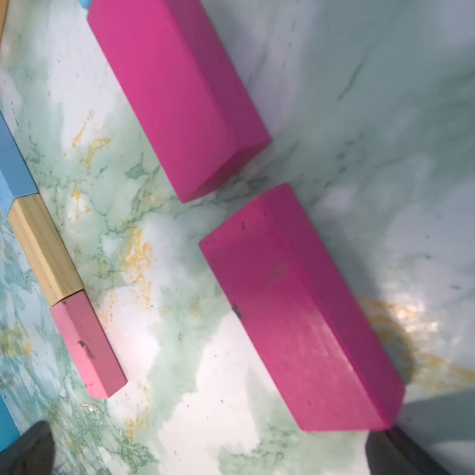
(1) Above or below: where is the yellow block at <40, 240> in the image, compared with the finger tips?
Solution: The yellow block at <40, 240> appears above the finger tips in the image.
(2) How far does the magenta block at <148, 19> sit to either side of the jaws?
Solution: Estimate: 1.5 cm left.
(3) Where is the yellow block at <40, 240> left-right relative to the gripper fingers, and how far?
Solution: Around 9.5 cm left.
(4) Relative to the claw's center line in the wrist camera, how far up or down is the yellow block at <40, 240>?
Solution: The yellow block at <40, 240> is 0.9 cm up.
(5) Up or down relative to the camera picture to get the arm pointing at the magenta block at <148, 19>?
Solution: It has to go up to point at the magenta block at <148, 19>.
